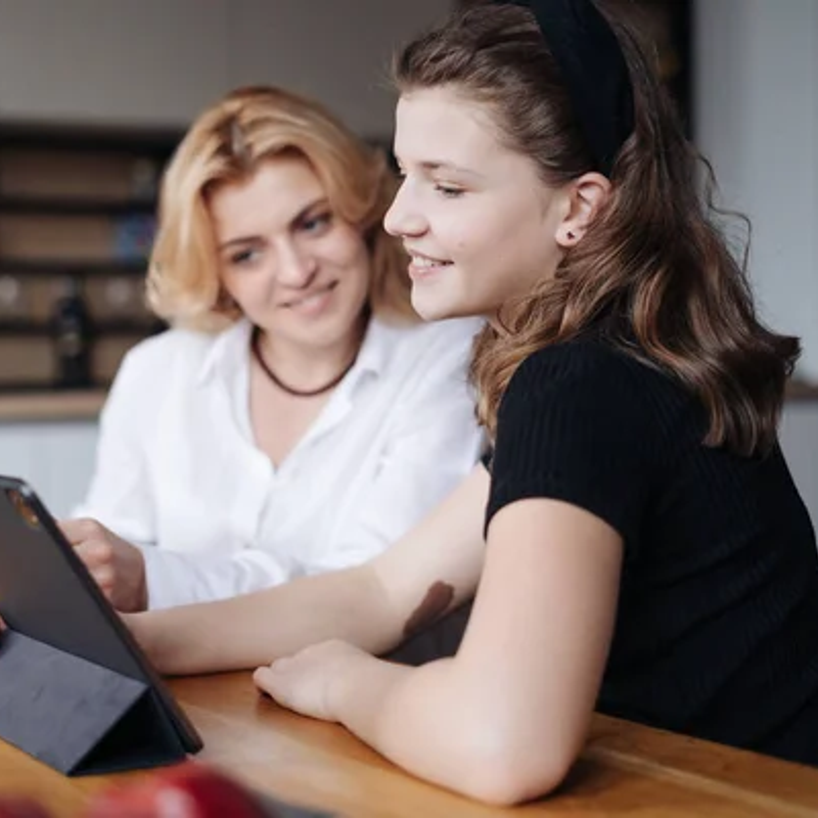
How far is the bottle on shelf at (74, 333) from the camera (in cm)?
515.2
